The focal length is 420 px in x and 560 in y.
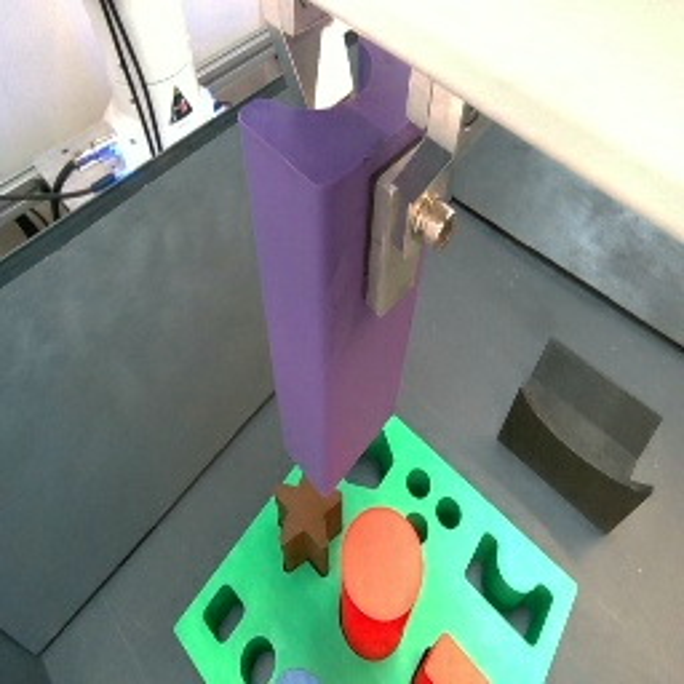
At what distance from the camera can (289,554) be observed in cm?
32.0

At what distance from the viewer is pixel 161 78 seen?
0.525m

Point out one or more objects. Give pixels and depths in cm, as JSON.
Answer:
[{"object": "green board", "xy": [511, 554], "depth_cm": 34.7}, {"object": "red cylinder", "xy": [380, 578], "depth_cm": 24.5}]

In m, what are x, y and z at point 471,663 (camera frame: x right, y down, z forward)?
(0.088, 0.153, 0.265)

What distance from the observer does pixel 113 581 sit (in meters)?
0.389

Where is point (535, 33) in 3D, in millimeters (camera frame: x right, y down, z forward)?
(30, -34, 61)

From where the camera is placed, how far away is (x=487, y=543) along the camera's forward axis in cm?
36.5

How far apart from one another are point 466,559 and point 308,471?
0.179 meters

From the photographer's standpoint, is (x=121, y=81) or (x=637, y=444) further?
(x=121, y=81)

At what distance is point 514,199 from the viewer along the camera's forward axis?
0.590m

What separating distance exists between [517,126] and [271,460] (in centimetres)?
40.7

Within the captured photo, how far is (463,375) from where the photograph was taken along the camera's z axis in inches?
19.34

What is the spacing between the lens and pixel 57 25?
679mm

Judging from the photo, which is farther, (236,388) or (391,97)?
(236,388)

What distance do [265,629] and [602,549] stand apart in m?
0.318

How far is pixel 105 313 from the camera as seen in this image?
0.379 meters

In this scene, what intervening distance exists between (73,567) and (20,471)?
80 millimetres

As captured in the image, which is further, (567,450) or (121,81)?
(121,81)
